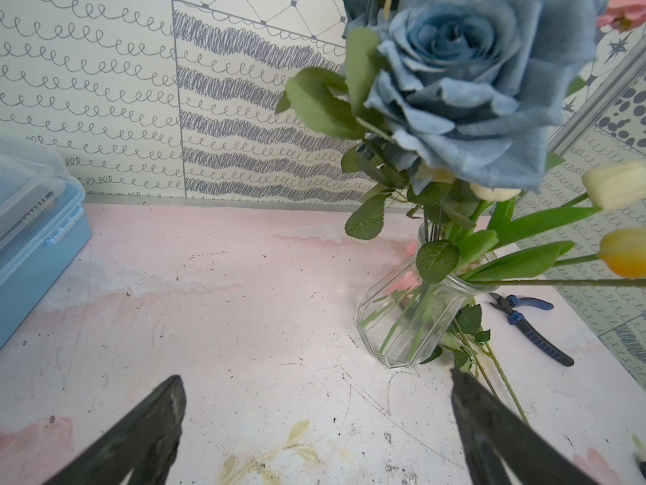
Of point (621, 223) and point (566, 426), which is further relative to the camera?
point (621, 223)

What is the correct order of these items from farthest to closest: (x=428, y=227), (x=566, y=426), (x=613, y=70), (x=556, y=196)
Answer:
(x=556, y=196) → (x=613, y=70) → (x=566, y=426) → (x=428, y=227)

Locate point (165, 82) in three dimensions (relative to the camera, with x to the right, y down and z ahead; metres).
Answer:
(-0.212, -0.201, 0.356)

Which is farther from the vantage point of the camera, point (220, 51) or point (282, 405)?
point (220, 51)

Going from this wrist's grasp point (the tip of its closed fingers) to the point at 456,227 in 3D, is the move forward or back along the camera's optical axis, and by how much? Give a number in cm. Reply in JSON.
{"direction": "forward", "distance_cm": 14.1}

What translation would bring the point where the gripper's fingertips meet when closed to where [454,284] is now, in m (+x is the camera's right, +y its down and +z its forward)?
(0.122, -0.012, 0.156)

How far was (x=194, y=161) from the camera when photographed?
446 mm

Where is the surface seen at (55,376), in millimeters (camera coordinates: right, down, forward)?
(-267, 125, 269)

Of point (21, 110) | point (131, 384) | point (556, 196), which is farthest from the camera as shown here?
point (556, 196)

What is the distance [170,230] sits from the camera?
0.42m

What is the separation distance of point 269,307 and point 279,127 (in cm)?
26.8

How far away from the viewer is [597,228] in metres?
0.60

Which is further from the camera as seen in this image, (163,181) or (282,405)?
(163,181)

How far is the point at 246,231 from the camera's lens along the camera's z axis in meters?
0.46

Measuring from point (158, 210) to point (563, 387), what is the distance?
70.4 cm

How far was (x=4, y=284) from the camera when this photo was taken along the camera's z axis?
0.25 metres

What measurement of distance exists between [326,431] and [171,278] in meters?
0.27

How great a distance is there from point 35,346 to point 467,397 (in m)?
0.40

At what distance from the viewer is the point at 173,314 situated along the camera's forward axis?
1.113 feet

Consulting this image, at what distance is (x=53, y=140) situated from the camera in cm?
37.2

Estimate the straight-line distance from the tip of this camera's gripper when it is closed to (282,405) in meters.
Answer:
0.25

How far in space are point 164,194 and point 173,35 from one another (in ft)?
0.78

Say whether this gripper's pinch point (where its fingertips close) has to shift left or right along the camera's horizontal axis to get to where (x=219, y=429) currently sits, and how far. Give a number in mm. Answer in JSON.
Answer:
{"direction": "left", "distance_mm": 106}

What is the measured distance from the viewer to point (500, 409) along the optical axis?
7.6 centimetres

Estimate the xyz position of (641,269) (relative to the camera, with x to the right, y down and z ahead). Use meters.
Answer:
(0.164, 0.013, 0.142)

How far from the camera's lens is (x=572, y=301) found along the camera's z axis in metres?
0.65

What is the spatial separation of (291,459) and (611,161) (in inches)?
31.22
